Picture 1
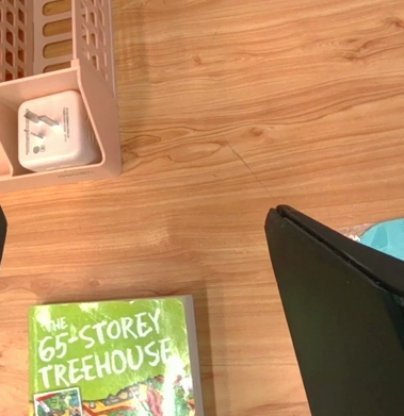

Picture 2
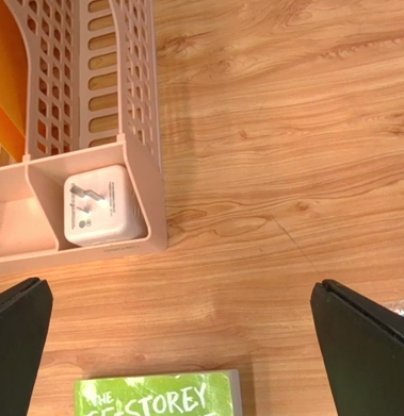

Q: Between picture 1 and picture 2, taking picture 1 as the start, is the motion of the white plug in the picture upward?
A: no
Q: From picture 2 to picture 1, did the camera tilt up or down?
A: down
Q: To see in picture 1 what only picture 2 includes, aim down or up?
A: up
